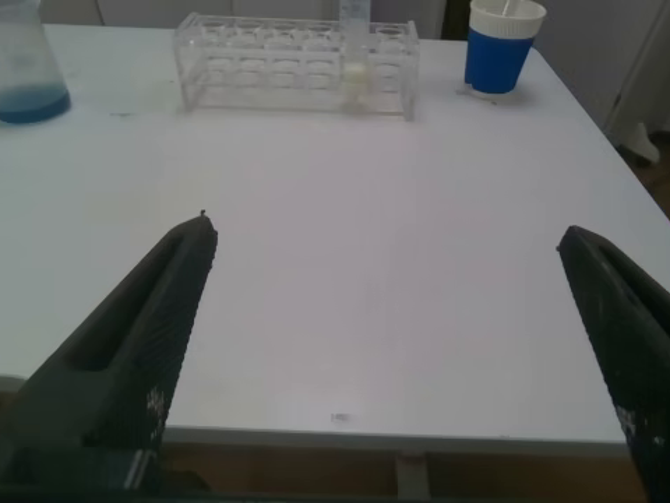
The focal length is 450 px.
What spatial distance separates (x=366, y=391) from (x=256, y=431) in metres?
0.06

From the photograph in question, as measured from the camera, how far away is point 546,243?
336 mm

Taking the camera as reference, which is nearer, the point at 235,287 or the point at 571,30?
the point at 235,287

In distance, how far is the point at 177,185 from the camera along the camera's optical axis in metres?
0.38

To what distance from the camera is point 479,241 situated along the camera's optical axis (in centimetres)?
33.7

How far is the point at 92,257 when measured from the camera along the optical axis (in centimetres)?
32.1

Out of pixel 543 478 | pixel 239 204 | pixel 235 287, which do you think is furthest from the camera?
pixel 239 204

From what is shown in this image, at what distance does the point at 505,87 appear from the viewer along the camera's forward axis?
0.50m

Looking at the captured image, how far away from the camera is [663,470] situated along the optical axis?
0.08 m

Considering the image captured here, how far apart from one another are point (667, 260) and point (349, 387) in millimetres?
258

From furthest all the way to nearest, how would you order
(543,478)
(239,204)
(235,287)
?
(239,204) > (235,287) > (543,478)

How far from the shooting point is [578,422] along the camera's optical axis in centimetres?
23.5

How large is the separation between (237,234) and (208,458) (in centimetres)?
15.6

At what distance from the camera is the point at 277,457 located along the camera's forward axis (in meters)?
0.24

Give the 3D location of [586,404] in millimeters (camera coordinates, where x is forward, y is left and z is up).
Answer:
(242, -138, -84)

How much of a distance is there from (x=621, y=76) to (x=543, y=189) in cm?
138.8

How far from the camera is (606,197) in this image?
1.241 feet

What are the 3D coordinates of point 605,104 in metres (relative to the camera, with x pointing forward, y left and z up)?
(1.507, -0.919, 0.501)

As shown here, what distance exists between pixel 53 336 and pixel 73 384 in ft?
0.79

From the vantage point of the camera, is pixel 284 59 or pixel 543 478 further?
pixel 284 59

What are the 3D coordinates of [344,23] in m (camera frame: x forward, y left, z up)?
(0.431, -0.009, 0.217)

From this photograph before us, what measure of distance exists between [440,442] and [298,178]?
244 mm
